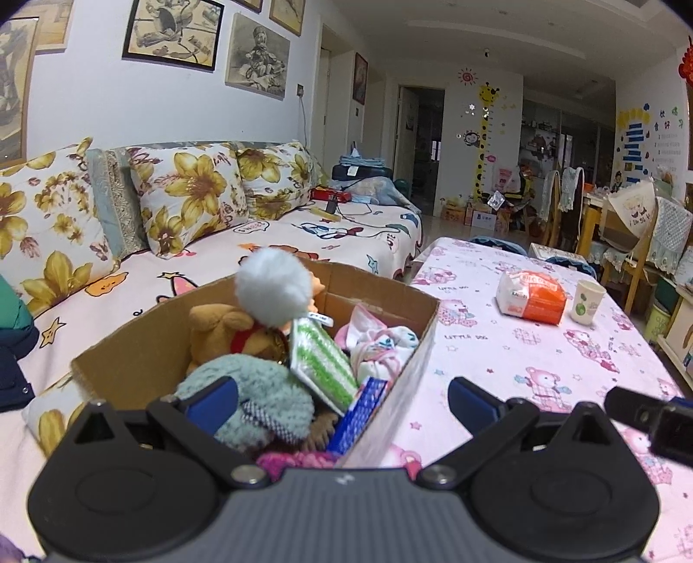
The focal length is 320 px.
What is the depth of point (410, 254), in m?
1.45
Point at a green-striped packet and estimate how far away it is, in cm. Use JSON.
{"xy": [320, 364], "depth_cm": 22.6}
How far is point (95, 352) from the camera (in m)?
0.18
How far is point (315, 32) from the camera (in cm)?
165.0
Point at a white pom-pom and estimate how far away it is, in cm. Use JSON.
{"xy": [269, 282], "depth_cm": 23.7}
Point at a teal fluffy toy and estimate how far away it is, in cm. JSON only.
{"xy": [256, 389], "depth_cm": 19.0}
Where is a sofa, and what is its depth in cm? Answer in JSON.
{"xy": [302, 234], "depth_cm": 118.7}
